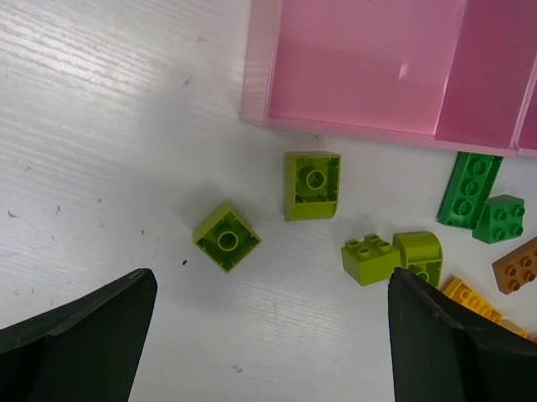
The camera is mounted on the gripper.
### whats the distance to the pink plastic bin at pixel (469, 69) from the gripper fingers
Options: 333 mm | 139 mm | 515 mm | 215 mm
215 mm

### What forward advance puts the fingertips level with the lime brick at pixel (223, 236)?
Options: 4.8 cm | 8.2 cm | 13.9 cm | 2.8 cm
8.2 cm

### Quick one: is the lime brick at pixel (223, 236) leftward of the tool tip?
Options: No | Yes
Yes

